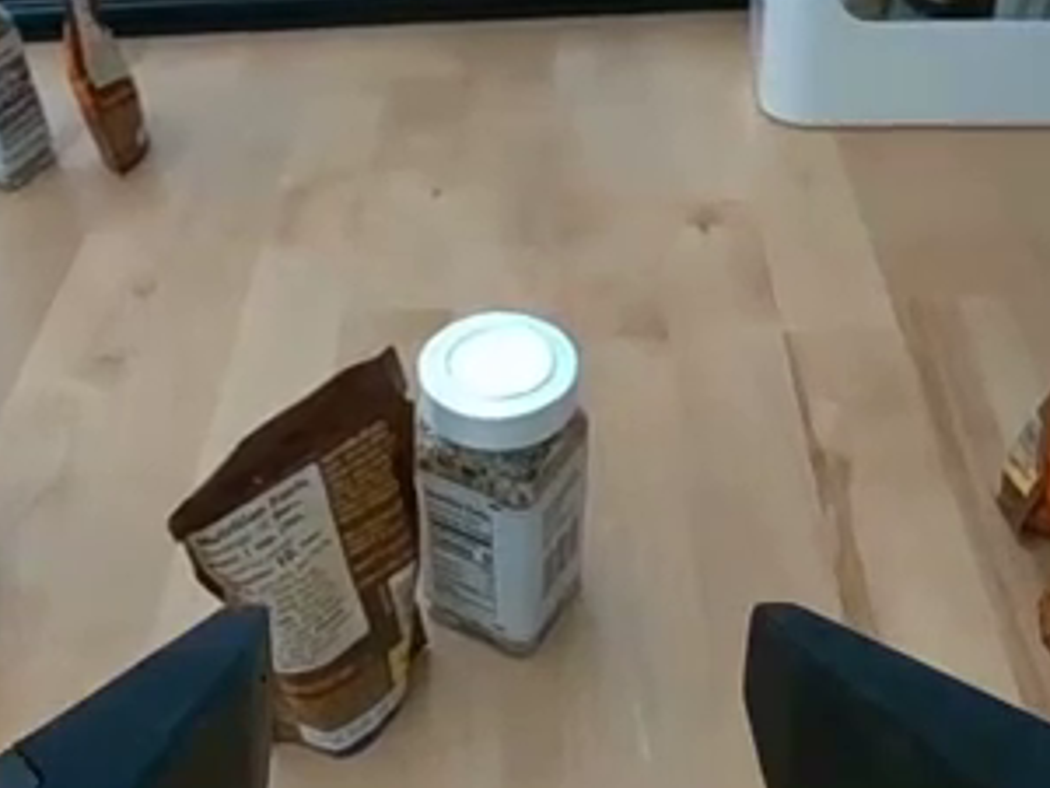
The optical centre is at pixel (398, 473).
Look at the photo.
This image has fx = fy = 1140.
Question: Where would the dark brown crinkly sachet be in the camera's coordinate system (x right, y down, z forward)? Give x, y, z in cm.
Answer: (-2.3, 2.0, 30.6)

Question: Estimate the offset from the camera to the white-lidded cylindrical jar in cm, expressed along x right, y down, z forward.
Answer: (2.8, 0.7, 31.9)

